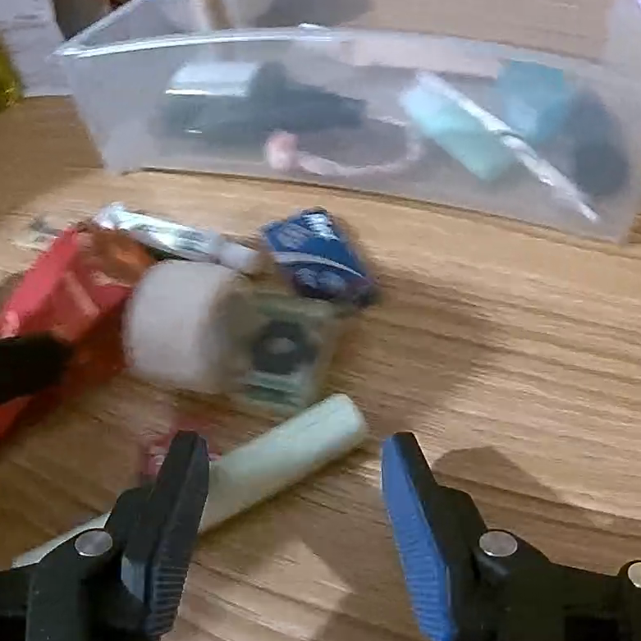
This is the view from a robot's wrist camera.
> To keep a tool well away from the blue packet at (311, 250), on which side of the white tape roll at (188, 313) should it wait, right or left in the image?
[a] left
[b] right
[a] left
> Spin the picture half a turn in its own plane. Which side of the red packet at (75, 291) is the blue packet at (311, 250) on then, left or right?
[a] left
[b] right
[a] left
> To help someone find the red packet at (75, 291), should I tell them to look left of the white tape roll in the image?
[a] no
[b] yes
[b] yes
